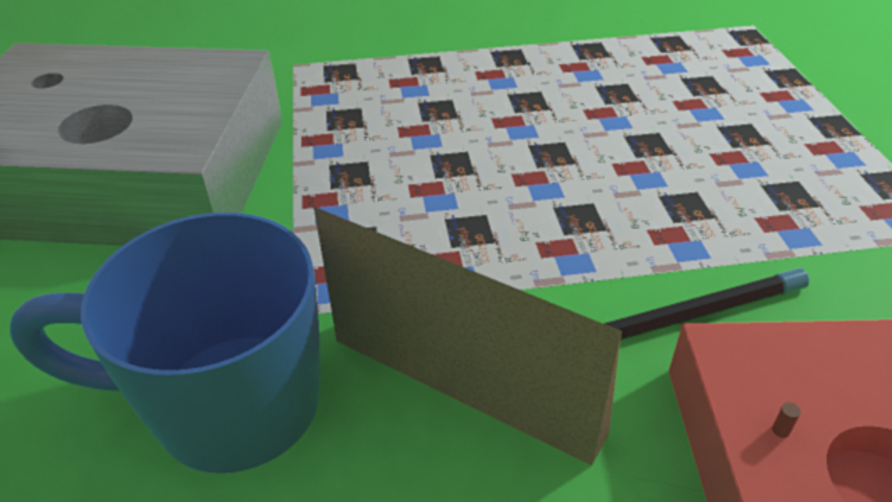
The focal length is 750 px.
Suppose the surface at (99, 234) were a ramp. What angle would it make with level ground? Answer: 90°.
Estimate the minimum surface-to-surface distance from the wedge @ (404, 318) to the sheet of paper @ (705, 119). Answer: 0.2 inches.
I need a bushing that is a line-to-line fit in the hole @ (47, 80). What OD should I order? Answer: 0.6 inches.
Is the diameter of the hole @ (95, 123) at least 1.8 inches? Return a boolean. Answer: False
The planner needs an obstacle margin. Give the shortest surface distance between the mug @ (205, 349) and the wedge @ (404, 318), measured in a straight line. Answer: 0.3 inches.
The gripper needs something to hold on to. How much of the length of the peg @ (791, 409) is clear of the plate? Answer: 0.4 inches.
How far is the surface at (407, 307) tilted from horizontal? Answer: 90°.
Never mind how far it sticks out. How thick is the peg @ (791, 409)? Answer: 0.2 inches.
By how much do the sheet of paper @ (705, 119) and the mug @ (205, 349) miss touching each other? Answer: 0.6 inches.
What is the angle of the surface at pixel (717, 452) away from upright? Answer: 1°.
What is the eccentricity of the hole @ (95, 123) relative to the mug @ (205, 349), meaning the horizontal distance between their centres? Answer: 5.7 inches.
